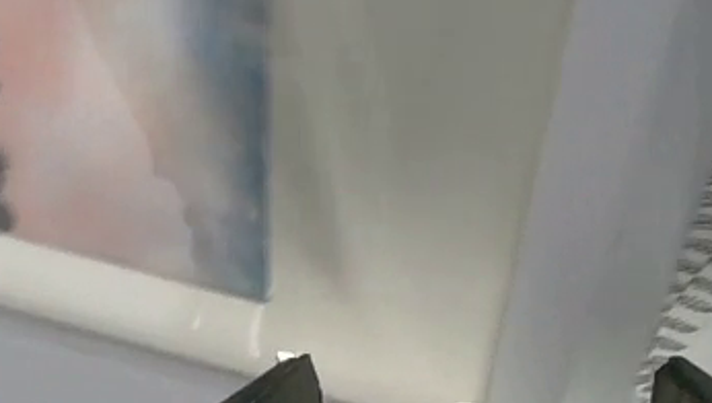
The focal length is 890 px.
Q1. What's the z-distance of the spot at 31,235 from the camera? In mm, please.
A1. 201

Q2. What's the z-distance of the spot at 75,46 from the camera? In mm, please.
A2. 171

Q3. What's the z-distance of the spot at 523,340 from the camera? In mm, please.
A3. 171

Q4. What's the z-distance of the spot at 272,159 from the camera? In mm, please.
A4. 169

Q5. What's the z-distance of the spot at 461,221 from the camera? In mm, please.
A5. 162

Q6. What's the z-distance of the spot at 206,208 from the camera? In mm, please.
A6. 180

